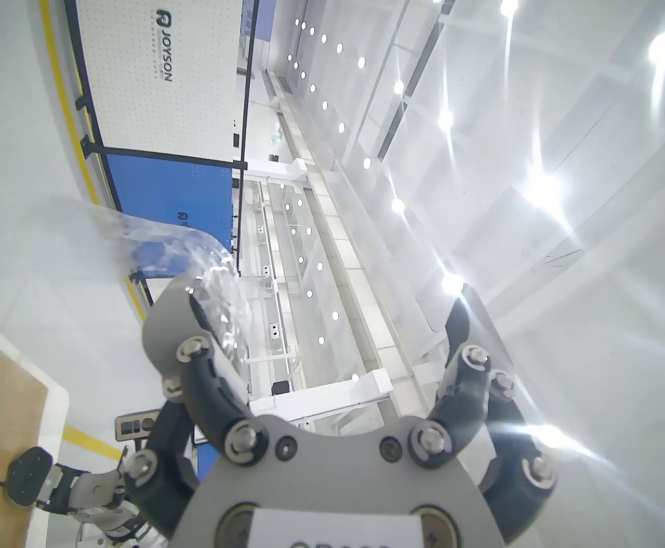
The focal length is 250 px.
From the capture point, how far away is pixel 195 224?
250.8 centimetres

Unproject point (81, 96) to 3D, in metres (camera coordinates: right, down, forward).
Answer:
(-1.737, -1.198, 1.505)

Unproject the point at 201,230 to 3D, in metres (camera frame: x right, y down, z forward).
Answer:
(-1.438, -0.463, 2.575)

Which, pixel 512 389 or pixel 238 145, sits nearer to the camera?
pixel 512 389

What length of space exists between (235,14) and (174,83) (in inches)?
23.70

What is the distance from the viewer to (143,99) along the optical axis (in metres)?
1.64

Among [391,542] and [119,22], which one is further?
[119,22]

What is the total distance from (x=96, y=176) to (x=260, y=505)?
2.83m

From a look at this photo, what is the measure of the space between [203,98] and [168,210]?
1.08 meters

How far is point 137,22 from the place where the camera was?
4.357 ft

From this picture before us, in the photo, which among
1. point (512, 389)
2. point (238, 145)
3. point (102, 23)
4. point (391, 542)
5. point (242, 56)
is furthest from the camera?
point (238, 145)

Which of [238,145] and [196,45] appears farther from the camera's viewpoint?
[238,145]

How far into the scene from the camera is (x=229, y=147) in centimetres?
207.1

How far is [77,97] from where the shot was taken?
1.50 meters

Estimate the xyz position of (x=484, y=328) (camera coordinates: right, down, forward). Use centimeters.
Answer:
(5.5, 2.1, 9.4)

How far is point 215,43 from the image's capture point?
5.048 feet

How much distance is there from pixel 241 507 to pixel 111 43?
241.5cm

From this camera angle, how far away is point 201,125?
188.3cm

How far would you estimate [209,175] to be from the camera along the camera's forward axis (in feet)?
7.17

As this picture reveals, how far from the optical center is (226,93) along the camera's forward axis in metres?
1.78

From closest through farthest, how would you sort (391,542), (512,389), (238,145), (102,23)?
1. (391,542)
2. (512,389)
3. (102,23)
4. (238,145)

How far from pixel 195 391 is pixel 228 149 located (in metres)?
2.46

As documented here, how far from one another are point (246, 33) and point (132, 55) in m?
0.76
